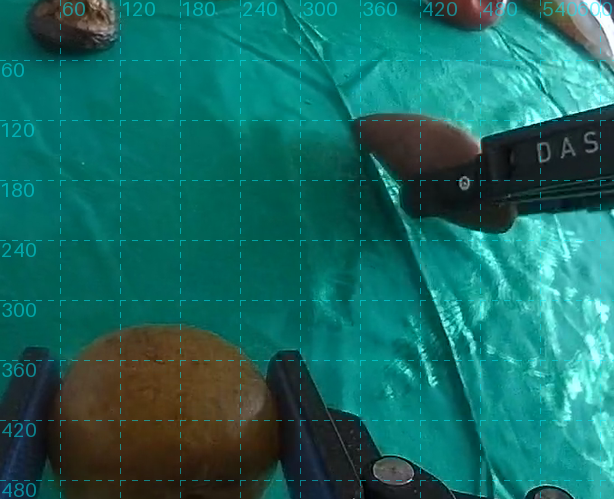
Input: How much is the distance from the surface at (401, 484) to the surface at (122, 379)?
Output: About 52 mm.
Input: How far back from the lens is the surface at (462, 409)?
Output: Estimated at 210 mm.
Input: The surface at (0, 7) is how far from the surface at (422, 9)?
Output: Straight line: 328 mm.
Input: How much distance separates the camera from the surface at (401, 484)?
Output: 79 mm.
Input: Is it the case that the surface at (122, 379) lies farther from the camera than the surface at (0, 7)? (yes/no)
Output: No.
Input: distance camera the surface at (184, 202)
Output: Approximately 208 mm.
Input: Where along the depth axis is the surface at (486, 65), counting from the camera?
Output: Depth: 412 mm.
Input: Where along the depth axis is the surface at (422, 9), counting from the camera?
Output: Roughly 427 mm.
